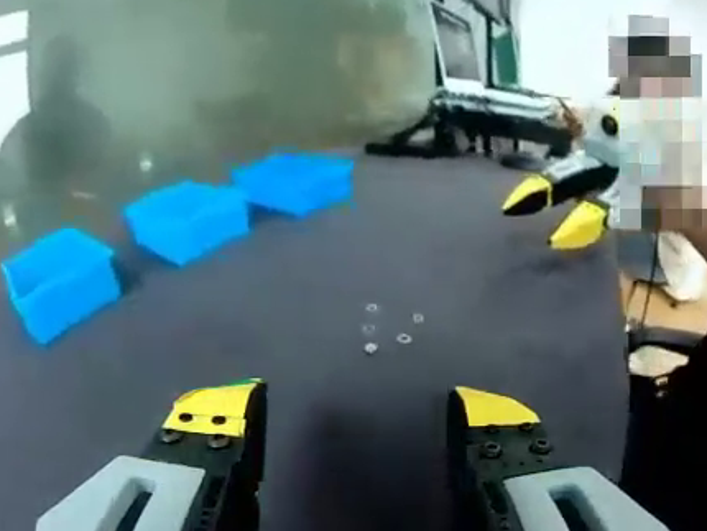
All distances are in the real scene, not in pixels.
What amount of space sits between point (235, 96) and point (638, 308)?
4.555 ft

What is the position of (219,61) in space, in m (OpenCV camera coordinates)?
(-0.273, -0.403, 0.578)

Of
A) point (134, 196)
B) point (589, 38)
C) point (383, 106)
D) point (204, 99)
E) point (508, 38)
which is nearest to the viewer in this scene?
point (134, 196)

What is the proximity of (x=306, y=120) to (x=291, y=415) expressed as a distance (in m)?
0.785

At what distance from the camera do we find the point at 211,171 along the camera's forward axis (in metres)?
0.656

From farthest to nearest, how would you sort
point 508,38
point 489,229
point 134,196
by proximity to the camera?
point 508,38
point 134,196
point 489,229

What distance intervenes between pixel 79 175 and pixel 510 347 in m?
0.632

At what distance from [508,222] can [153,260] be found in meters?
0.440

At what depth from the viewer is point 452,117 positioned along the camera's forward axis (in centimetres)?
74.5

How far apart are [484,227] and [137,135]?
0.577 m

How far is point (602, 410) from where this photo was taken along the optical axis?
6.31 inches

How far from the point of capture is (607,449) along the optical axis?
13.6 centimetres

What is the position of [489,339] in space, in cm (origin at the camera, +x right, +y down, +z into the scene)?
(9.6, 5.4, 23.4)

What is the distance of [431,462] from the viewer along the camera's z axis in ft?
0.509

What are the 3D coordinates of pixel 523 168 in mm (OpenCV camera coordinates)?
(353, -197, 644)

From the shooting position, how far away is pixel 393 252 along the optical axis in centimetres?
35.8

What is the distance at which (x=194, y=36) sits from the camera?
0.511 metres

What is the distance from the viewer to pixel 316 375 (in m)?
0.216

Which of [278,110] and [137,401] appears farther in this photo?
[278,110]

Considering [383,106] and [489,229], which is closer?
[489,229]

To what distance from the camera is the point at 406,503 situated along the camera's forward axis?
0.136 metres

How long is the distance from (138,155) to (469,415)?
64.0 centimetres

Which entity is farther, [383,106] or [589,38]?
[589,38]
